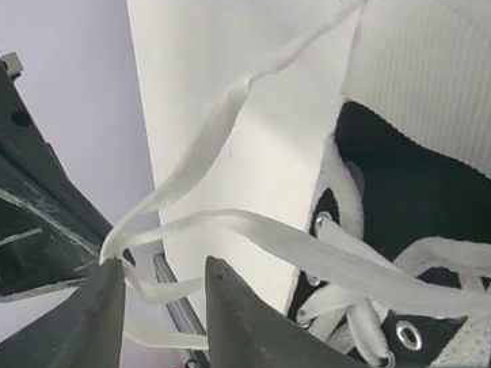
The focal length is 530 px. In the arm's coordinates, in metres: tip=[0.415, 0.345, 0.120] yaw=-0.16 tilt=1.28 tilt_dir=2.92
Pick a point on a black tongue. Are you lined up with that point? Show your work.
Black tongue: pixel (422, 193)
Going straight down, the gripper lands at: (328, 229)
Offset right in the image ≈ 0.016 m
Offset up in the image ≈ 0.028 m
Image right, in the arm's axes = (cos(yaw), sin(yaw)) = (cos(-0.16), sin(-0.16)) = (0.987, -0.159)
Image up, in the arm's axes = (-sin(yaw), cos(yaw)) = (0.159, 0.987)
Move = offset right × image right + offset up × image up = 0.016 × (0.987, -0.159) + 0.028 × (0.159, 0.987) = (0.020, 0.025) m
Goal = tip + move = (0.415, 0.345) + (0.020, 0.025) = (0.435, 0.370) m
Length of the move = √(0.020² + 0.025²) = 0.032 m
Lined up (within 0.02 m)? 0.032 ≥ 0.02, so no
